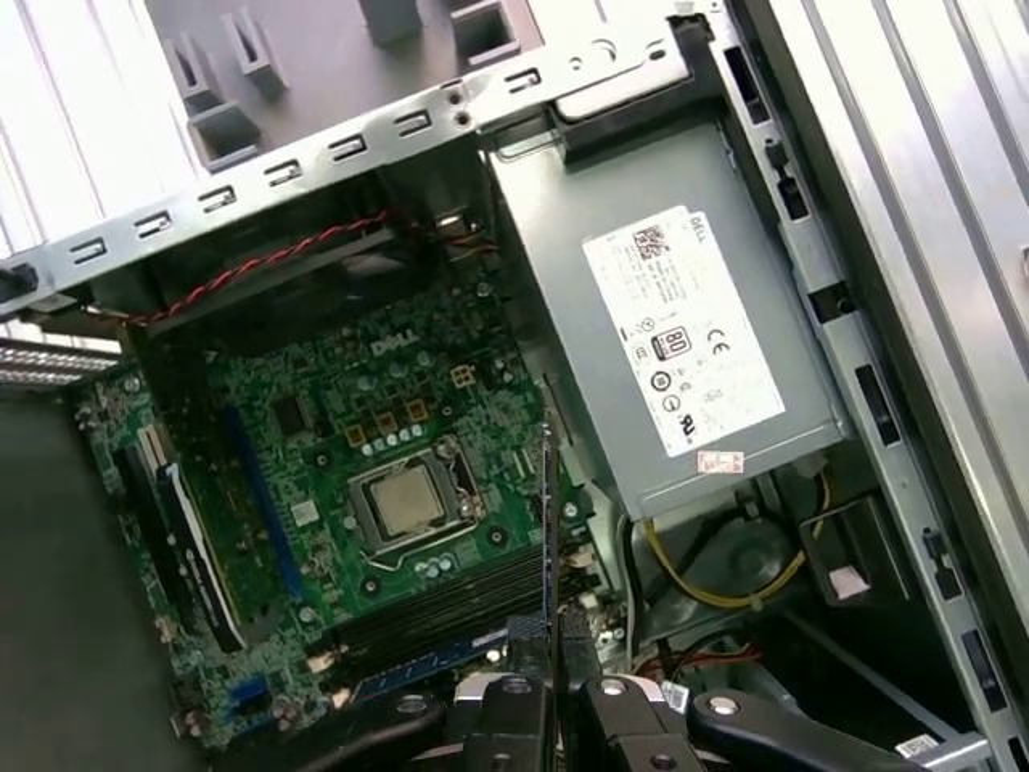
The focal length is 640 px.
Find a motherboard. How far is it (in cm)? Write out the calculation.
Position in the image: (327, 499)
Edge pixels: (134, 558), (544, 425)
Size in the image = √((544 − 134)² + (558 − 425)²) = 431 px
Actual size ≈ 24.0 cm
Distance = focal length × actual size / size in the image = 640 × 24.0 / 431 = 35.6 cm
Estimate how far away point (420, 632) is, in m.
0.347
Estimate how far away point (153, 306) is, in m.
0.217
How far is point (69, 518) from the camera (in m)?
0.323
